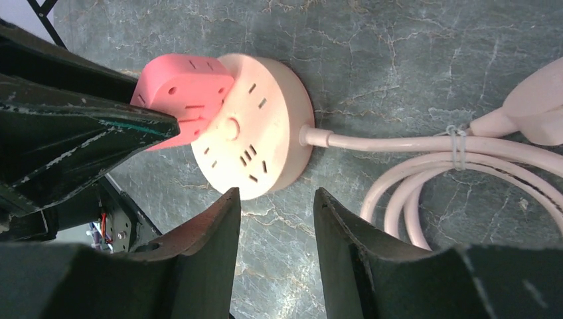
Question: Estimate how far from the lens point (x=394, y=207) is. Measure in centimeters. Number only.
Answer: 15.4

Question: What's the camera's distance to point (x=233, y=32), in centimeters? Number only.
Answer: 22.5

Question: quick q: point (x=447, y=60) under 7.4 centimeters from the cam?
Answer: No

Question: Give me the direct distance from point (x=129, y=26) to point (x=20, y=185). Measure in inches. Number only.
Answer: 10.1

